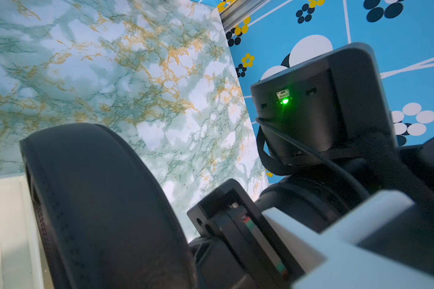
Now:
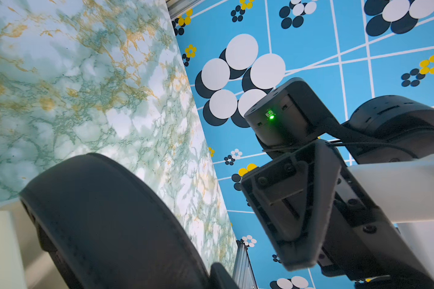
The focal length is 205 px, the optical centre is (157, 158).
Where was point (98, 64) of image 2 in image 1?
[134, 81]
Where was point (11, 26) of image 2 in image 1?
[58, 55]
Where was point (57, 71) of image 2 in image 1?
[93, 89]
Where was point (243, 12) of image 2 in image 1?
[311, 10]
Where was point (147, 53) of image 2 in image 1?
[190, 67]
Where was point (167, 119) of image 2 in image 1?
[209, 133]
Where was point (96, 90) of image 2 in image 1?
[129, 105]
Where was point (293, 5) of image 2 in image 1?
out of view
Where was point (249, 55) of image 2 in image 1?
hidden
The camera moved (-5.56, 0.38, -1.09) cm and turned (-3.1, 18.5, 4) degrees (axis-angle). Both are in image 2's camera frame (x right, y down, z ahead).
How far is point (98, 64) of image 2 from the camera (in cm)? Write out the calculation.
Same point in image 1: (134, 81)
Lens distortion: small, but non-square pixels can throw off triangulation
Depth by eye: about 28.4 cm
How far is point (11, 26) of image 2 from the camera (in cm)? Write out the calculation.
Same point in image 1: (58, 55)
Lens distortion: small, but non-square pixels can throw off triangulation
Depth by eye: about 19.5 cm
